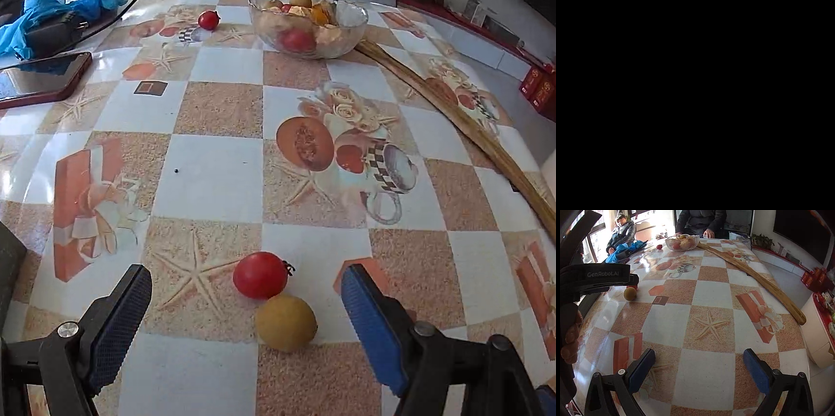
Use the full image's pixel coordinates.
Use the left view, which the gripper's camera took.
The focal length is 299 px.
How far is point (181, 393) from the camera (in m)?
0.11
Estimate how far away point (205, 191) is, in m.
0.17
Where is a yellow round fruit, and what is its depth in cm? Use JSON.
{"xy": [285, 323], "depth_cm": 11.3}
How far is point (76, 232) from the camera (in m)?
0.15
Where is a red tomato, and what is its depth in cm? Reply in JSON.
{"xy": [260, 276], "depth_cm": 12.8}
